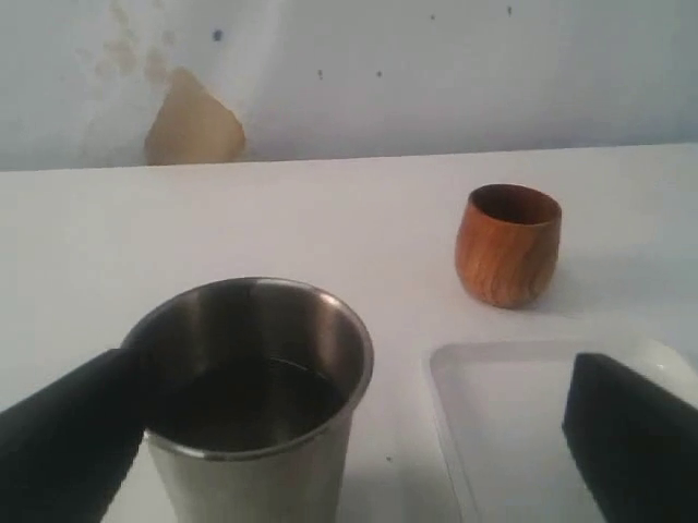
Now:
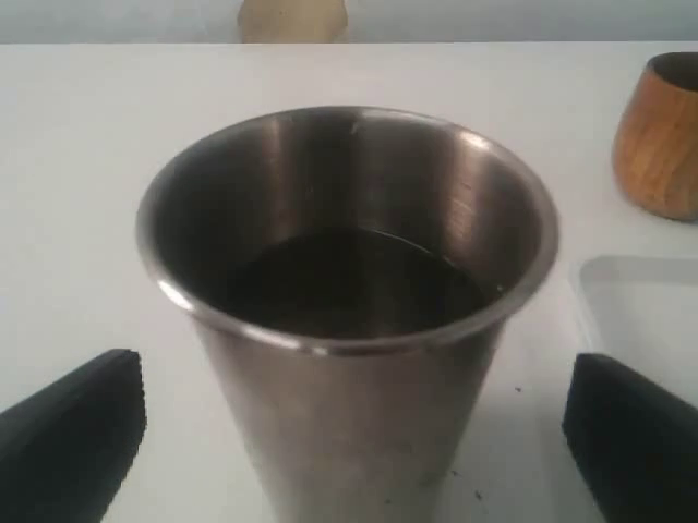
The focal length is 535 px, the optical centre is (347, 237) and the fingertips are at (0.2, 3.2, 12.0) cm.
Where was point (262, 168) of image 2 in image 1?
[189, 327]
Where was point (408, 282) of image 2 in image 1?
[296, 394]
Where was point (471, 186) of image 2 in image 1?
[329, 329]
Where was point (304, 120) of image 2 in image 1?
[217, 290]
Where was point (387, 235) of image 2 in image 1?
[278, 360]
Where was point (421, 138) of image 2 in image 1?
[296, 298]
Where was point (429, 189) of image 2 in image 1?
[304, 330]
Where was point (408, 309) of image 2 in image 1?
[292, 414]
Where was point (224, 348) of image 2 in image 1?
[166, 461]
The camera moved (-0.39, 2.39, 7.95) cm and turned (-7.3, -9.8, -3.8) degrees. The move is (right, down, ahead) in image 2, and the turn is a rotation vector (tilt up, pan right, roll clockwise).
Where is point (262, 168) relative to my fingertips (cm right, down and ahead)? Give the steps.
In image 1: (189, 327)
Lens distortion: small
Without the rotation = (189, 327) rotated by (7.3, 9.8, 3.8) degrees = (283, 249)
Parallax in y = 249 - 168 = 81 px
Pixels from centre = 249 - 237 = 12 px
Depth = (focal length * move down - pixels from centre * move ahead) / parallax = (535 * 2.39 - 12 * 7.95) / 81 = (1278.65 - 95.4) / 81 = 1183.25 / 81 = 14.6 cm
Right of the camera = (x - centre x) * depth / focal length = (262 - 347) * 14.6 / 535 = -2.3 cm
Down from the camera = (y - centre y) * depth / focal length = (168 - 237) * 14.6 / 535 = -1.9 cm
Offset = (right, down, depth) - fingertips = (-2.3, -1.9, 14.6) - (0.2, 3.2, 12.0) = (-2.5, -5.1, 2.6) cm
Between the fingers? no
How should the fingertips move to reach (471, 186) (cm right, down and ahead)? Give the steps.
In image 1: (329, 329)
Lens distortion: small
Without the rotation = (329, 329) rotated by (7.3, 9.8, 3.8) degrees = (417, 262)
Parallax in y = 262 - 186 = 76 px
Pixels from centre = 262 - 237 = 25 px
Depth = (focal length * move down - pixels from centre * move ahead) / parallax = (535 * 2.39 - 25 * 7.95) / 76 = (1278.65 - 198.75) / 76 = 1079.9 / 76 = 14.2 cm
Right of the camera = (x - centre x) * depth / focal length = (471 - 347) * 14.2 / 535 = 3.3 cm
Down from the camera = (y - centre y) * depth / focal length = (186 - 237) * 14.2 / 535 = -1.4 cm
Offset = (right, down, depth) - fingertips = (3.3, -1.4, 14.2) - (0.2, 3.2, 12.0) = (3.1, -4.6, 2.2) cm
Between the fingers? no
